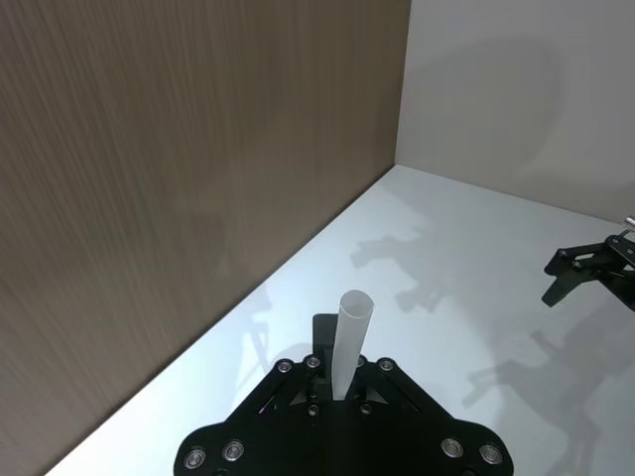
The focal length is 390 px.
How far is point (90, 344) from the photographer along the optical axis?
354 millimetres

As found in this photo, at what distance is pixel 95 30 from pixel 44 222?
0.464 feet

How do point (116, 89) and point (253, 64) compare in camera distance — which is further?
point (253, 64)

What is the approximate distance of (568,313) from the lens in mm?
494

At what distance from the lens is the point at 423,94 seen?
725 mm

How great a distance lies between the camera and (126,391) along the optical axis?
0.414 metres

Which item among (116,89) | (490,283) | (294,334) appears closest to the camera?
(116,89)

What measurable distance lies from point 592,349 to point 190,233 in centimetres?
47.6

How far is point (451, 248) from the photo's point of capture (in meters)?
0.609

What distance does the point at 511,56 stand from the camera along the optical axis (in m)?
0.608

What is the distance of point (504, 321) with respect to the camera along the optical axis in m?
0.489

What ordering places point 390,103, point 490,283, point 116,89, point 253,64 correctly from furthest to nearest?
point 390,103 → point 490,283 → point 253,64 → point 116,89

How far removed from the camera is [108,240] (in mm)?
333

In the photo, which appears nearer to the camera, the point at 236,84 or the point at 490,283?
the point at 236,84

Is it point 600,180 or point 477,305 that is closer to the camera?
point 477,305

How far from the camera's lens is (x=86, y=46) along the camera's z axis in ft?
0.873

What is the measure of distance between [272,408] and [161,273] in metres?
0.294

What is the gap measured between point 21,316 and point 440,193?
66.0cm

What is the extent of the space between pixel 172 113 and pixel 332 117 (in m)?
0.280

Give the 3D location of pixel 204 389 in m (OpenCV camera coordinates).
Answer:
(-0.122, 0.163, 0.425)

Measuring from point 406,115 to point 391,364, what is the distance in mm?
699

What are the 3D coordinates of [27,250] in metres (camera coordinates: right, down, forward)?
(-0.210, 0.008, 0.280)

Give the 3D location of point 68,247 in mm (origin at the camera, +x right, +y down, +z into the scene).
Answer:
(-195, 6, 305)
